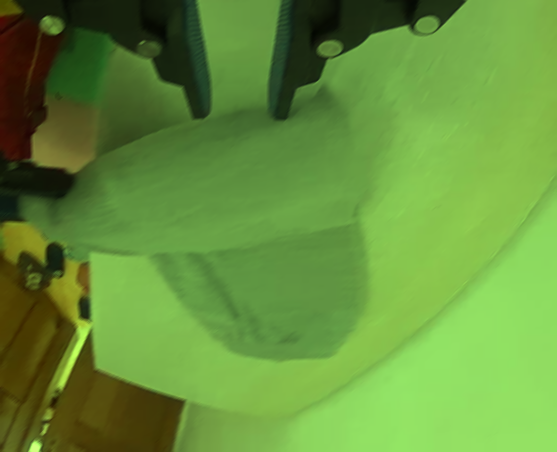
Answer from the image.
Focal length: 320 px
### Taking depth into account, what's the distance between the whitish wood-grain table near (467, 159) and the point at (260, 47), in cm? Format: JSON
{"value_cm": 19.4}

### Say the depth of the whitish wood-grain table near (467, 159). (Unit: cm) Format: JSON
{"value_cm": 24.0}

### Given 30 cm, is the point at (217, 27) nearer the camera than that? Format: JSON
{"value": true}

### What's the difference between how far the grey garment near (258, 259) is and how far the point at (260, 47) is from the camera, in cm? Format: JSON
{"value_cm": 11.0}

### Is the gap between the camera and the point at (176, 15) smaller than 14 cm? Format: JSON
{"value": true}

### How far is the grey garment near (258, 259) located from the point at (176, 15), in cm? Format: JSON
{"value_cm": 25.9}

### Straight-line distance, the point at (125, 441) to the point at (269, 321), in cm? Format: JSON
{"value_cm": 158.3}

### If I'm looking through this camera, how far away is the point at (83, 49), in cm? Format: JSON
{"value_cm": 69.0}

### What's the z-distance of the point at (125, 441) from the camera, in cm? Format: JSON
{"value_cm": 127.8}

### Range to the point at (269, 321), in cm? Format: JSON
{"value_cm": 36.3}

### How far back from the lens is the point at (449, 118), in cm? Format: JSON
{"value_cm": 22.0}

